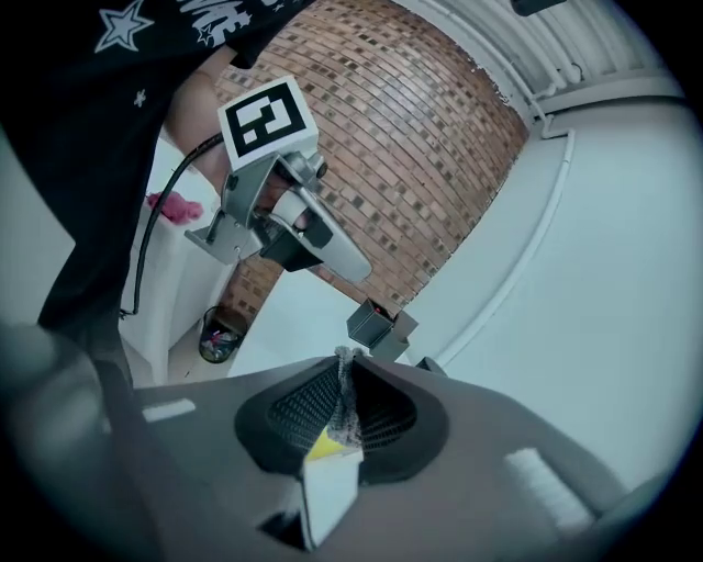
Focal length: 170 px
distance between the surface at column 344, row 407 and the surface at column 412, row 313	805 millimeters
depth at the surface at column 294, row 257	184 millimeters
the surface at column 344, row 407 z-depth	92 millimeters
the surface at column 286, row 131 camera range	81 millimeters
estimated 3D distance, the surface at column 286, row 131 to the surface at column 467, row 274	815 millimeters
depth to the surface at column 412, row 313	816 millimeters
